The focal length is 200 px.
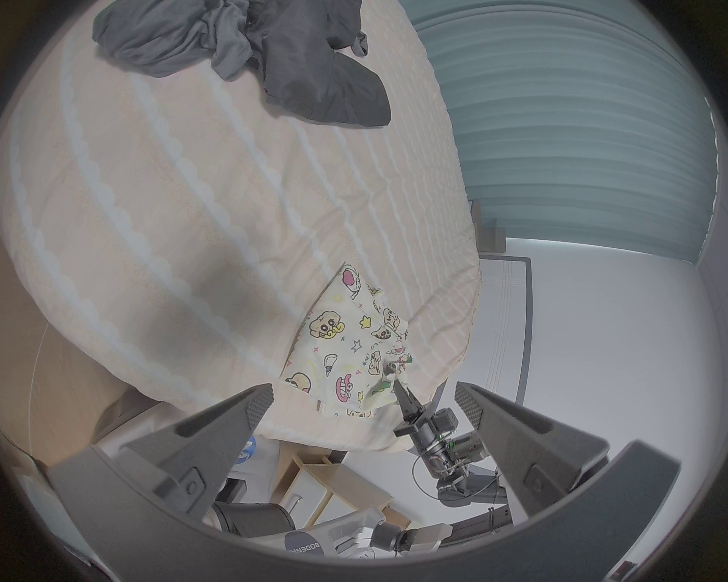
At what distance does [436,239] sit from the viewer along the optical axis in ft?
2.178

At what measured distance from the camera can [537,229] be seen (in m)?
1.285

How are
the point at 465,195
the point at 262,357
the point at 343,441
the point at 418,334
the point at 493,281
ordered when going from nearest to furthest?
the point at 262,357, the point at 343,441, the point at 418,334, the point at 465,195, the point at 493,281

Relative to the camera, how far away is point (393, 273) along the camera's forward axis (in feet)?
1.441

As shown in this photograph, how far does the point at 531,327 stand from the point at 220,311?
1.396 metres

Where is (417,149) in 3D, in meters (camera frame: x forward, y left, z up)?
(0.498, -0.162, 0.422)

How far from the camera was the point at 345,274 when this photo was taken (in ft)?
0.974

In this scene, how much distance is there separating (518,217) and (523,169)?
442 mm

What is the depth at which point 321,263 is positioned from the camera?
277mm

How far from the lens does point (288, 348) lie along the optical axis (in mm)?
245

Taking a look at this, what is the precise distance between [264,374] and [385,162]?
44.4 cm

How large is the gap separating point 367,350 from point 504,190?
1.693m

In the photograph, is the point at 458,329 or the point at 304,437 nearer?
the point at 304,437

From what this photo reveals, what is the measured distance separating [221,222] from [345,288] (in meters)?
0.179

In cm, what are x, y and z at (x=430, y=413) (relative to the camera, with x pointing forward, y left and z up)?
(32.7, -12.9, -23.5)

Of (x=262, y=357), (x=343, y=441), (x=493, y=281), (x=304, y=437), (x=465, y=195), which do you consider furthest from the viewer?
(x=493, y=281)

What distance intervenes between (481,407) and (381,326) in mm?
268

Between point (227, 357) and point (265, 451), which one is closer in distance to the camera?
point (227, 357)

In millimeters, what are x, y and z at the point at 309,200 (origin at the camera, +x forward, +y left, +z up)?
(246, 73, 123)

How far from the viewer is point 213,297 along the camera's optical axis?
0.168 metres

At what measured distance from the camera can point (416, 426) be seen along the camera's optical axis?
0.297m

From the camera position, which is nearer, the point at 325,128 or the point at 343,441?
the point at 325,128

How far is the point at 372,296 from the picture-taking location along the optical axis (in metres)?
0.345
